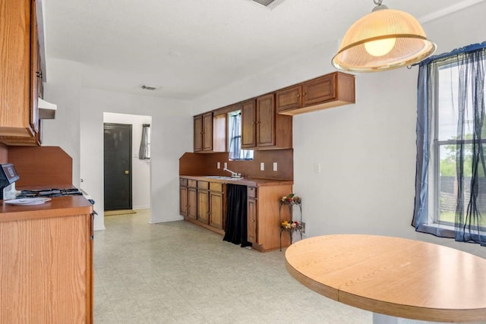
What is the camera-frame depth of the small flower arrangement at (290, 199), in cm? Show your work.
Edges: (279, 199), (301, 199)
Actual span parallel to the image plane ≈ 29.1 cm
Span in pixels = 301 - 279 = 22 px
Focal length ≈ 300 px
Depth = focal length · actual span / span in pixels = 300 · 29.1 / 22 = 396.8 cm
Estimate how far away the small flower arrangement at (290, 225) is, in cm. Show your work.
Edges: (280, 225), (299, 225)
Actual span parallel to the image plane ≈ 24.9 cm
Span in pixels = 299 - 280 = 19 px
Depth = focal length · actual span / span in pixels = 300 · 24.9 / 19 = 393.2 cm
